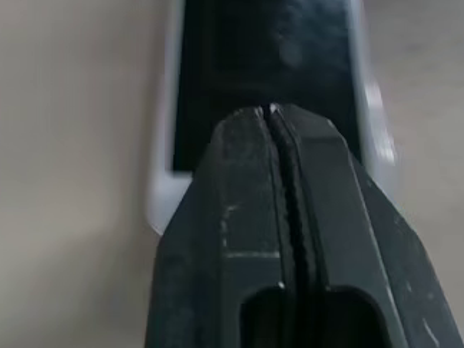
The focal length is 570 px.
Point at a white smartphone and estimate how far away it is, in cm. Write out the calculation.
Pixel: (265, 29)
Edges: (163, 68), (371, 68)
Apparent size = 371 − 163 = 208 px
True size ≈ 5.5 cm
Depth = focal length × true size / apparent size = 570 × 5.5 / 208 = 15.1 cm
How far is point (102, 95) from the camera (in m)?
0.171
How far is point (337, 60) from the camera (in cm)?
14.8
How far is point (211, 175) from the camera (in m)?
0.072
